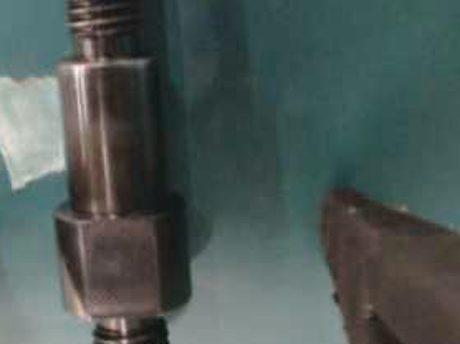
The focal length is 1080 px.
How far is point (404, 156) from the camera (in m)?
0.159
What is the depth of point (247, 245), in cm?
16.4
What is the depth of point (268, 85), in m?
0.156
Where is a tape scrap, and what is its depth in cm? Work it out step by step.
Position in the image: (25, 129)
Opposite edges: (20, 79), (34, 180)
Size in pixels = sqrt((34 - 20)^2 + (180 - 79)^2) = 102 px
Actual size ≈ 1.5 cm
Distance from the camera = focal length * actual size / size in pixels = 1080 * 1.5 / 102 = 15.9 cm
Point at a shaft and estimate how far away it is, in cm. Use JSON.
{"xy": [113, 192], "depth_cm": 14.6}
